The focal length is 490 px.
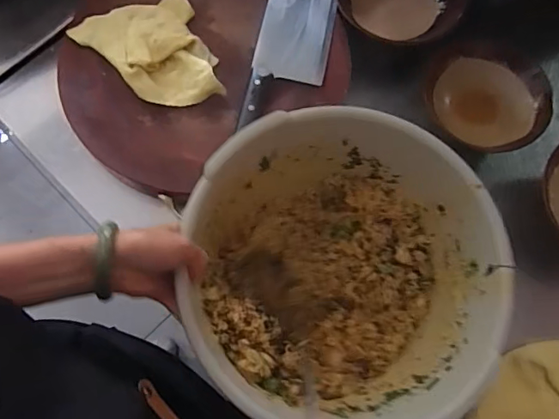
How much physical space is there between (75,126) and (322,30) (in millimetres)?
366

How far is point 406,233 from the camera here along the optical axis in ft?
1.894

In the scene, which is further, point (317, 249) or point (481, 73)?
point (481, 73)

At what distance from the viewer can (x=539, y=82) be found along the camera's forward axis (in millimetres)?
641

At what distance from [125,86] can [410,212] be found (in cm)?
40.9

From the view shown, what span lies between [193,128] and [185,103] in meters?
0.038

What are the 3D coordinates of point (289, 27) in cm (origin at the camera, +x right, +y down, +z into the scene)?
(1.4, -25.8, 70.0)

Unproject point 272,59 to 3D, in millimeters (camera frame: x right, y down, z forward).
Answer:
(-10, -204, 672)

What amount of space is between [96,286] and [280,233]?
0.768 feet

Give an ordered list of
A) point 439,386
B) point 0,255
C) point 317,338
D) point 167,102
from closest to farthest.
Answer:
point 0,255
point 439,386
point 317,338
point 167,102

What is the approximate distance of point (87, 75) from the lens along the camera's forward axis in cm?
66.8

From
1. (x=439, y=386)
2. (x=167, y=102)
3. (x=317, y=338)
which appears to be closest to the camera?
(x=439, y=386)

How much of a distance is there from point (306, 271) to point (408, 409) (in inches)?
7.33

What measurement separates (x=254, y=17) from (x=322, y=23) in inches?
3.81

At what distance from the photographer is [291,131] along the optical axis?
508 mm

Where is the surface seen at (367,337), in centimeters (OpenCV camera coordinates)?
(10.1, 14.8, 55.9)

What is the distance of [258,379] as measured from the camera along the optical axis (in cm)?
48.3

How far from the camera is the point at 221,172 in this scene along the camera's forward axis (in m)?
0.483

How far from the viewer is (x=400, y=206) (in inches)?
23.09

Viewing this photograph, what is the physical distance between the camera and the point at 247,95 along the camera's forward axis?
647mm

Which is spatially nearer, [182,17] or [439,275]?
[439,275]

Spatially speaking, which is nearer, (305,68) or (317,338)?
(317,338)

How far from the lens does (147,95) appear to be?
0.654 m
